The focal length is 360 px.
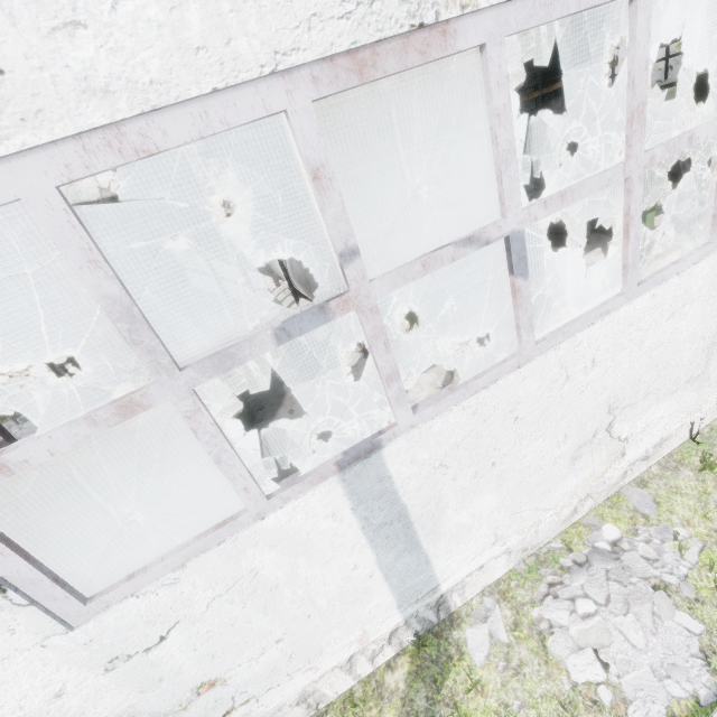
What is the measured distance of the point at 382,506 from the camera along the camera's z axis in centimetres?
313

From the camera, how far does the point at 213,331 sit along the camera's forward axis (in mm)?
16750

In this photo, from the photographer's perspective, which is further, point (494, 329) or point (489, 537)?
point (494, 329)

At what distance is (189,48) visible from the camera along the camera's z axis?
1.63m

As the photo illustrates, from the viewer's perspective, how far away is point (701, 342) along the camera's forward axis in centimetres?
427

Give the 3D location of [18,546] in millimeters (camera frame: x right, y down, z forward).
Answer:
(-2047, 1130, 2158)

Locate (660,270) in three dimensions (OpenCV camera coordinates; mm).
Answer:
(3048, -888, 3619)

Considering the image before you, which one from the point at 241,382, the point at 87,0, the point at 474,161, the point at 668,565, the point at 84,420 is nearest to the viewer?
the point at 87,0

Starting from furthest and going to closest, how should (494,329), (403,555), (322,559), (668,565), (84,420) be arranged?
(494,329) > (668,565) > (403,555) > (322,559) > (84,420)

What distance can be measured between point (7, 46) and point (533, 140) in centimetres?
1328

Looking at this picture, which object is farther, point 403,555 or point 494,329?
point 494,329

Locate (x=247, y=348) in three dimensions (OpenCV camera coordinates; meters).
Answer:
(-0.69, -0.06, 2.23)

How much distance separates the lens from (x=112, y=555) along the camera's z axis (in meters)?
2.97

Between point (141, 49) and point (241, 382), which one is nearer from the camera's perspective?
point (141, 49)

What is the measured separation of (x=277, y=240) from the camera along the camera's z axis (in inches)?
536

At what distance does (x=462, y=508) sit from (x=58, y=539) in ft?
11.7

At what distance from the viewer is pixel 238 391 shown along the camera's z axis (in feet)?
27.9

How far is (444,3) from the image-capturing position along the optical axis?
1970mm

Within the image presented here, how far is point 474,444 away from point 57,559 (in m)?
3.59

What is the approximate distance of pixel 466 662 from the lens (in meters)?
3.74

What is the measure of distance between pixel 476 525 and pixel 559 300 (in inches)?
287

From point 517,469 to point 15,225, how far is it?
9149 millimetres

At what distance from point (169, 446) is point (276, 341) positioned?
4805mm
